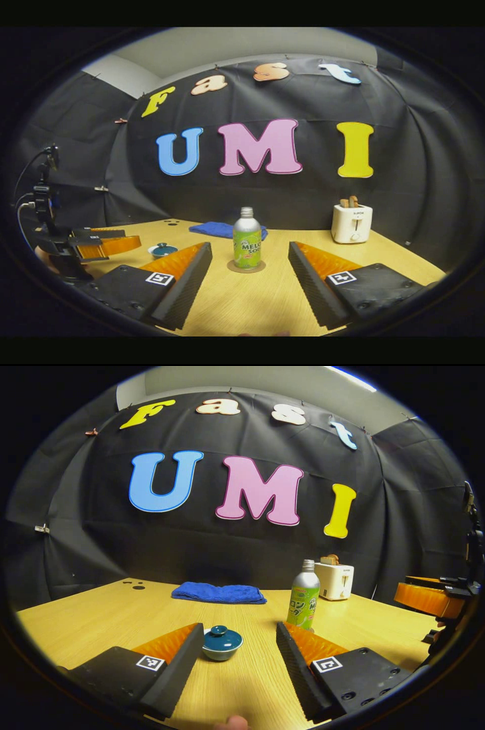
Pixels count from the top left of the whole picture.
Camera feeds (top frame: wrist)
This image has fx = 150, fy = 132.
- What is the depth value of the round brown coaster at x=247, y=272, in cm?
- 31.6 cm
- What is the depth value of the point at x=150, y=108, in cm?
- 69.9 cm
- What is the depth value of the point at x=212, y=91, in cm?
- 68.8 cm
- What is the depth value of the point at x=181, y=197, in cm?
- 79.2 cm
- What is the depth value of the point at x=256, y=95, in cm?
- 62.6 cm
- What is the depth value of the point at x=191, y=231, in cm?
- 64.8 cm
